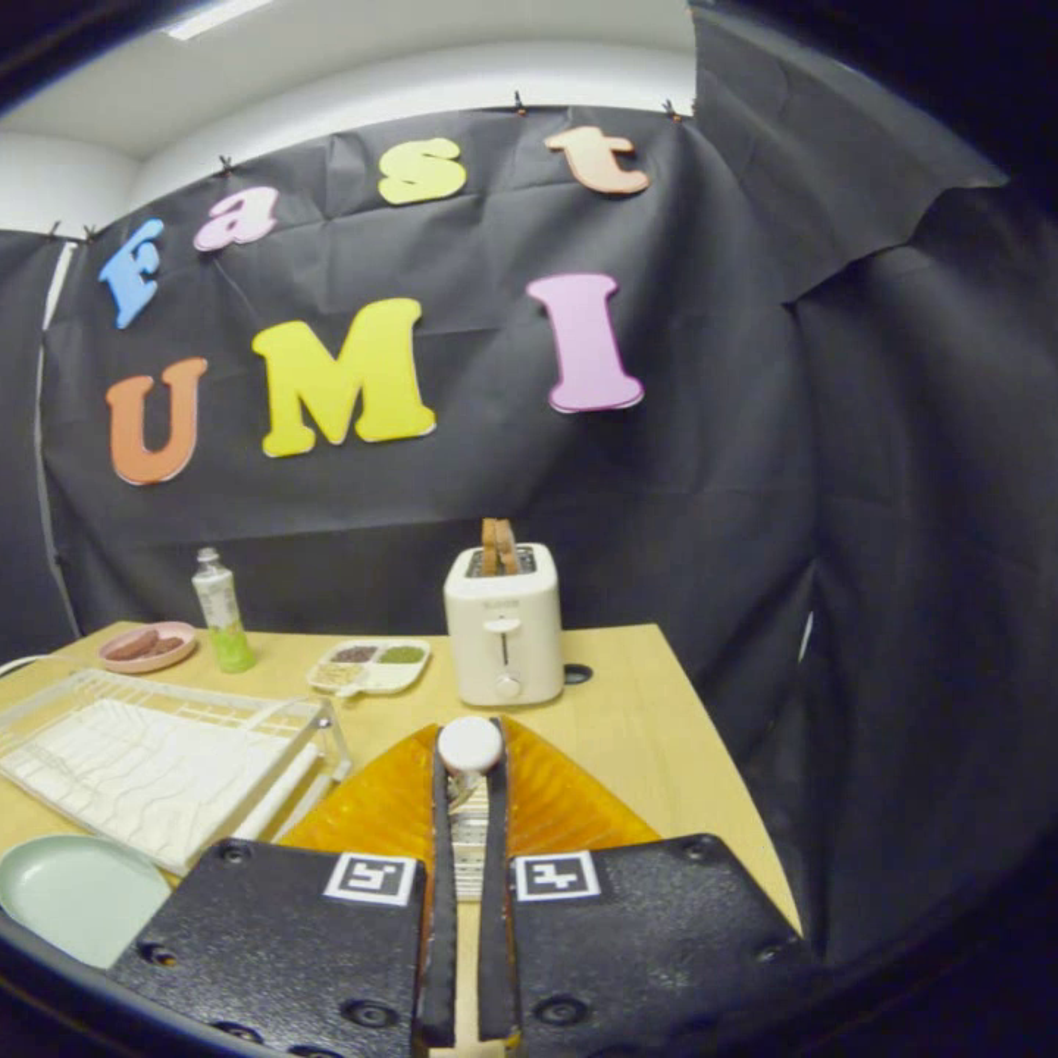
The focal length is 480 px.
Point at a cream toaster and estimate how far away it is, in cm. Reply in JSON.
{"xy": [500, 607], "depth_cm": 48.4}
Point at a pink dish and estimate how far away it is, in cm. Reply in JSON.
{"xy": [174, 629], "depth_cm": 79.3}
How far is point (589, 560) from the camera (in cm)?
82.3
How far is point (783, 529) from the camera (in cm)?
75.9
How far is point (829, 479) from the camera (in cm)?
68.0
